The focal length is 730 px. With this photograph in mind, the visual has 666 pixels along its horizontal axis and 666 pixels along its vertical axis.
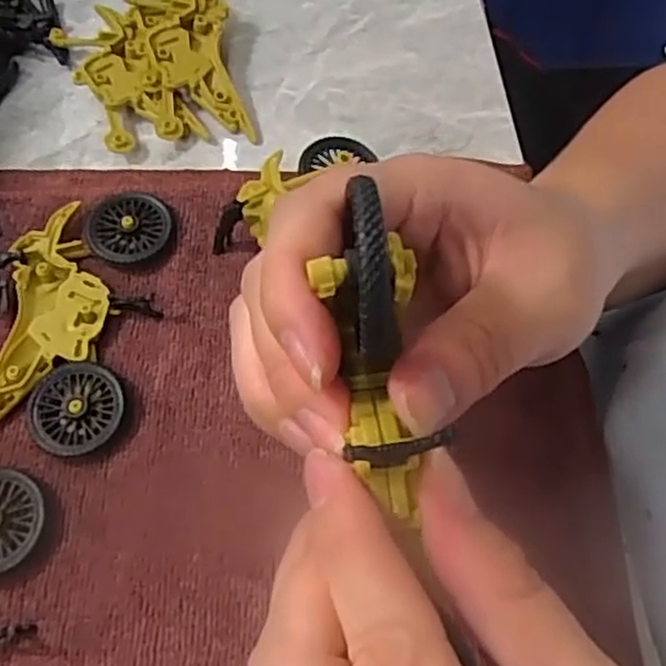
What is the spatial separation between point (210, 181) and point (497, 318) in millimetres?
206

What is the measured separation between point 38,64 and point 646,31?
3.232 ft

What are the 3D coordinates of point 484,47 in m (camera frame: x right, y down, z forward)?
(0.082, -0.155, 0.385)

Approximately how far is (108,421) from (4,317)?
0.232ft

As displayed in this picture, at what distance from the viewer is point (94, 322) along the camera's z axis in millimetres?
297

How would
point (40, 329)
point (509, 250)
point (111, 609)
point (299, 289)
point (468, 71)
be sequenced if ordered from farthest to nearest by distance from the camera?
1. point (468, 71)
2. point (40, 329)
3. point (111, 609)
4. point (509, 250)
5. point (299, 289)

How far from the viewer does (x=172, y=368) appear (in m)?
0.295

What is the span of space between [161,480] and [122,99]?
194 mm

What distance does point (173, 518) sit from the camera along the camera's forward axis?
0.878 feet

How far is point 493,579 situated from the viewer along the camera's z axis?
0.144m

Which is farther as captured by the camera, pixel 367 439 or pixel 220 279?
pixel 220 279

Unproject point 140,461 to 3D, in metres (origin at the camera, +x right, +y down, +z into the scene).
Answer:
(-0.073, 0.048, 0.276)

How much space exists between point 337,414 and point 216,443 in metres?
0.134

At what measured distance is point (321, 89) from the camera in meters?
0.372

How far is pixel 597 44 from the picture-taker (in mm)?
1095

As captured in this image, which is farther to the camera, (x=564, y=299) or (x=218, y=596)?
(x=218, y=596)

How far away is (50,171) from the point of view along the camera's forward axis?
0.345m

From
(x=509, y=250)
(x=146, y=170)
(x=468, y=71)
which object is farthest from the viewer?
(x=468, y=71)

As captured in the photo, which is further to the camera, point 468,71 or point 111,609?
point 468,71

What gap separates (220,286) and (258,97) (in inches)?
4.73

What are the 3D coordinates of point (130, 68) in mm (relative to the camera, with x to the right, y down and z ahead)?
(-107, -139, 366)

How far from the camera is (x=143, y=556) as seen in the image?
262mm

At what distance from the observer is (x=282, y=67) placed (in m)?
0.380
